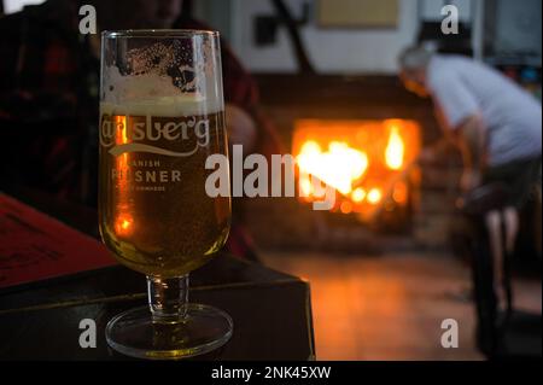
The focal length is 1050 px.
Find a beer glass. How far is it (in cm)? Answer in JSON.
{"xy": [162, 182], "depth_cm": 61.9}
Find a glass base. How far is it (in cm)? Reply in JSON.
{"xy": [169, 334], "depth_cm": 62.6}
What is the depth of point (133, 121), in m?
0.623
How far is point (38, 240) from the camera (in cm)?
79.5
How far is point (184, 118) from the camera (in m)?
0.624
